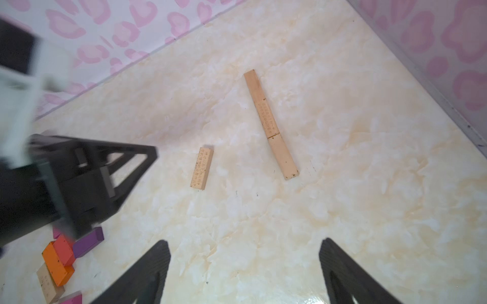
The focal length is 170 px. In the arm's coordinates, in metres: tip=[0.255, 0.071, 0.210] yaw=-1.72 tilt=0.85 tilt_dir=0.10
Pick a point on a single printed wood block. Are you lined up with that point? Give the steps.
Single printed wood block: at (202, 168)
Going straight down, the gripper lands at: (275, 229)
Gap right in the picture ≈ -0.132 m
Gap up in the picture ≈ 0.099 m
Picture right, in the arm's axes = (cos(yaw), sin(yaw)) = (cos(-1.72), sin(-1.72)) = (-0.149, -0.989)
Picture up, in the arm's axes = (-sin(yaw), cos(yaw)) = (0.989, -0.149)
Move = gap right × picture right + gap up × picture up = -0.132 × (-0.149, -0.989) + 0.099 × (0.989, -0.149) = (0.118, 0.116) m
New position = tip + move = (0.255, 0.071) + (0.118, 0.116) = (0.373, 0.187) m
Length of the move = √(0.118² + 0.116²) = 0.165 m
Lined up (within 0.02 m)? 0.165 ≥ 0.02, so no
